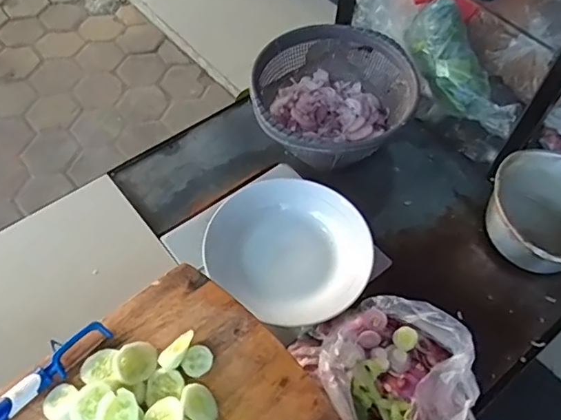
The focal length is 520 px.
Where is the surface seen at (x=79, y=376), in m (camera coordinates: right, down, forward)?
(-0.189, 0.156, 0.488)

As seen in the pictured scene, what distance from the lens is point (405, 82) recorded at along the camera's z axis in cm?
83.5

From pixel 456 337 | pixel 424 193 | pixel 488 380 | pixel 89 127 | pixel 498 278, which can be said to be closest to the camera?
pixel 456 337

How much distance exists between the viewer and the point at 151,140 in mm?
2060

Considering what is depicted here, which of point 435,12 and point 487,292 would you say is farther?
point 435,12

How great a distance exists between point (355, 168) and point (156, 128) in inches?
55.82

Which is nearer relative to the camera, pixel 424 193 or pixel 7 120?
pixel 424 193

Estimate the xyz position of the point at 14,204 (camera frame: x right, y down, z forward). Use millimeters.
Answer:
(-968, -22, 1882)

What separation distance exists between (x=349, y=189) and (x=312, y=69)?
23.6 cm

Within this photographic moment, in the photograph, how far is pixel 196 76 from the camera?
224.2 centimetres

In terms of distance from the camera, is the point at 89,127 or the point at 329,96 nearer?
the point at 329,96

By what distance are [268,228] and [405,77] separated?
0.33m

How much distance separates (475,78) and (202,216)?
458mm

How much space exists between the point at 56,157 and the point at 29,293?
1460 mm

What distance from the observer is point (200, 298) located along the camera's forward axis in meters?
0.54

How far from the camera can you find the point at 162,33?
93.99 inches

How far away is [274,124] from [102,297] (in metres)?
0.33

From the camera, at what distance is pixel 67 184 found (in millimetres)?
1935

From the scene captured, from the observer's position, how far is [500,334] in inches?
27.26

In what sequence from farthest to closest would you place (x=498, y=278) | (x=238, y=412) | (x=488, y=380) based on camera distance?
(x=498, y=278) → (x=488, y=380) → (x=238, y=412)

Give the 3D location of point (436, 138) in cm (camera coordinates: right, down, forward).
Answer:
(25.9, -12.0, 88.1)

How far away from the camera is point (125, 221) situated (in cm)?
75.3

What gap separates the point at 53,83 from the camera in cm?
224.9
